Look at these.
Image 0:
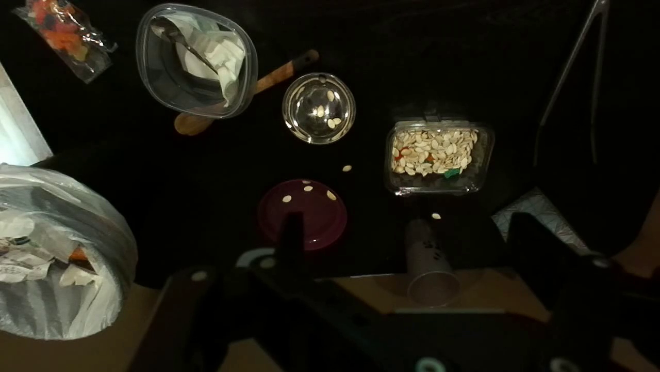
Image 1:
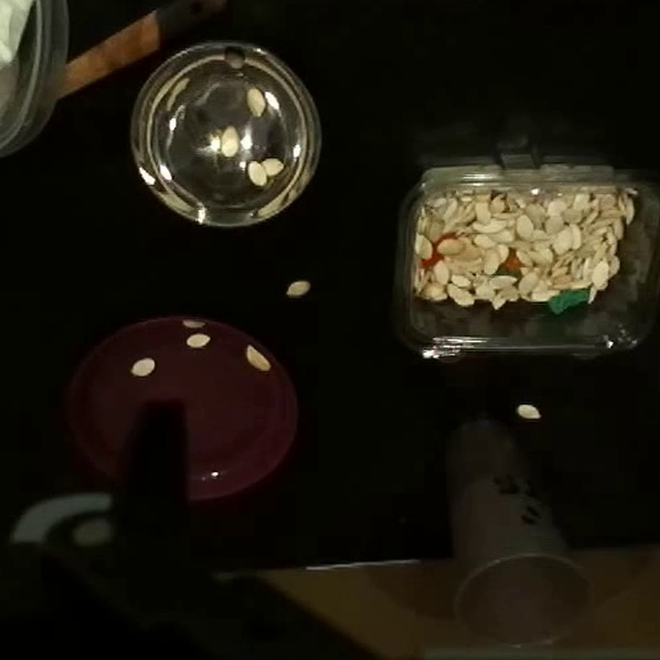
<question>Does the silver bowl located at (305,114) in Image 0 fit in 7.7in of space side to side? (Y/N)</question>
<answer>Y</answer>
